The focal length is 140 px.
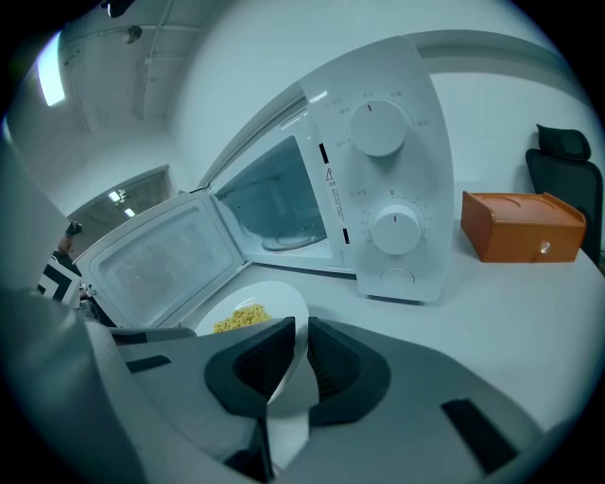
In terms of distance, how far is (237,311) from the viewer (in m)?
0.152

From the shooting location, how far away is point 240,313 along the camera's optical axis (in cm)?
15.0

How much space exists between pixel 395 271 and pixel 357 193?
0.289 feet

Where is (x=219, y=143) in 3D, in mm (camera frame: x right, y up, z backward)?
(-800, 981, -1094)

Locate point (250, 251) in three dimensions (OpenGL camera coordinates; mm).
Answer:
(-140, -19, -374)

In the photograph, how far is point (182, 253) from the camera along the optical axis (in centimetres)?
27.9

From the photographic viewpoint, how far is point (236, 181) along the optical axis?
295mm

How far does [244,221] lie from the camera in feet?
1.375

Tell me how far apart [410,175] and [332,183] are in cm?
8.8

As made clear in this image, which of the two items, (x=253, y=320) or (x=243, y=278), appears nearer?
(x=253, y=320)

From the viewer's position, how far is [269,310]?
14.6cm

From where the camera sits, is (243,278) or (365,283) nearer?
(365,283)

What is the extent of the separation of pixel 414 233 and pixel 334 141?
0.096 metres

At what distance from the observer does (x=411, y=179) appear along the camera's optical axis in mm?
84

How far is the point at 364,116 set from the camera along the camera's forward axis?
69mm

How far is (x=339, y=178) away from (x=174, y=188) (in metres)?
2.991

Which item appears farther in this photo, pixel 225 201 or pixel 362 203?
pixel 225 201

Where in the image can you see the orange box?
(521,225)
